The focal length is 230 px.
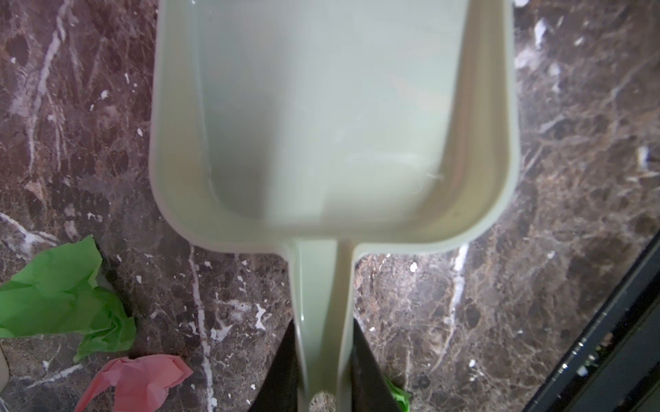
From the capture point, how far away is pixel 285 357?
0.075 metres

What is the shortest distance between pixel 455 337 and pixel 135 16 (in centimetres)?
25.6

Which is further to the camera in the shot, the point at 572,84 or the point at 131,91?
the point at 131,91

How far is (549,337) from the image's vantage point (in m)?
0.134

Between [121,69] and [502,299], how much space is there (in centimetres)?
25.5

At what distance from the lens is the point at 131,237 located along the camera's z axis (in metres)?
0.164

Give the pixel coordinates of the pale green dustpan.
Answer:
(322,124)

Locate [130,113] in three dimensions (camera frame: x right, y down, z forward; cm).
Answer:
(-11.8, -4.9, 14.2)

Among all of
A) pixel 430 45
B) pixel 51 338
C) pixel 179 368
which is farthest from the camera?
pixel 51 338

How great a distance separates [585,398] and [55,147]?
36.8 centimetres

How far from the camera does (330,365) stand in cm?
7.0

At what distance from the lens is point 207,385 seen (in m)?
0.187

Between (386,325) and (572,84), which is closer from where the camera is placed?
(572,84)

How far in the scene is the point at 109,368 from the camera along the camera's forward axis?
0.185 metres

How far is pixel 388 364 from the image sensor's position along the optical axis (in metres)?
0.156

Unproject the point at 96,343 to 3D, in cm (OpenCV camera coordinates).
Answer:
(-16.4, 9.8, 16.6)

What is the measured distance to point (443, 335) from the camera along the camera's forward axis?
0.145 m

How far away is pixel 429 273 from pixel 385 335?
49 millimetres
